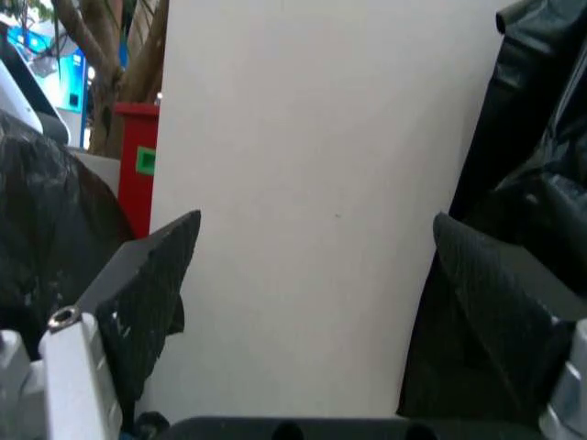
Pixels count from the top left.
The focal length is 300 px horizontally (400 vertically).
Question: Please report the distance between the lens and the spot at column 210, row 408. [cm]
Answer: 44.5 cm

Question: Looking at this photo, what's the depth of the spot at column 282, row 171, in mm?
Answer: 408 mm

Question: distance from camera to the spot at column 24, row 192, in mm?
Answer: 305 mm

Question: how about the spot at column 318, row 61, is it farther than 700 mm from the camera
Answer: Nope

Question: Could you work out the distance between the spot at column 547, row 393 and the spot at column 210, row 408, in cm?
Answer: 45.4 cm

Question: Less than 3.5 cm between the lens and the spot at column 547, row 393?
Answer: Nope

